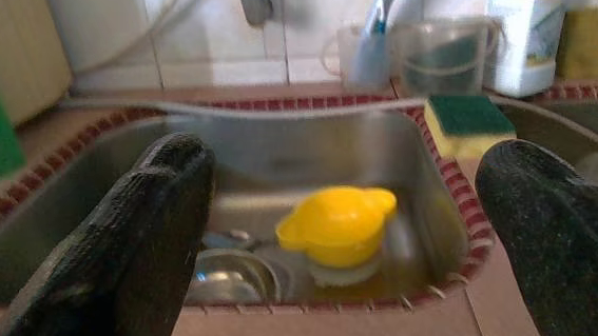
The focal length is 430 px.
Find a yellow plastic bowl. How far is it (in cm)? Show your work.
Position in the image: (336, 224)
Opposite edges: (276, 226), (383, 226)
Size in pixels = 383 - 276 = 107 px
True size ≈ 12.0 cm
Distance = focal length × true size / size in pixels = 430 × 12.0 / 107 = 48.2 cm
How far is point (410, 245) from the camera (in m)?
0.48
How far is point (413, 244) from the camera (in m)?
0.48
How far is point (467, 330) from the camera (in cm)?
22.9
